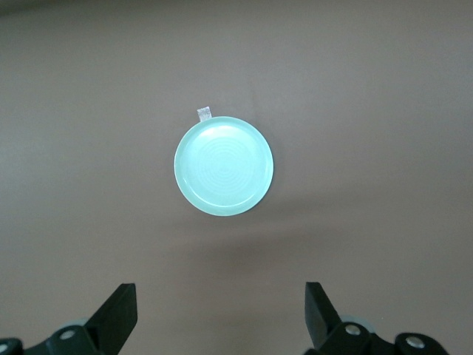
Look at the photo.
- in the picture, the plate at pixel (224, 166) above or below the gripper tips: above
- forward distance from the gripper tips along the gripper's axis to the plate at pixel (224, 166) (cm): 38.3
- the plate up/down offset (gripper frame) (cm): up 5.5
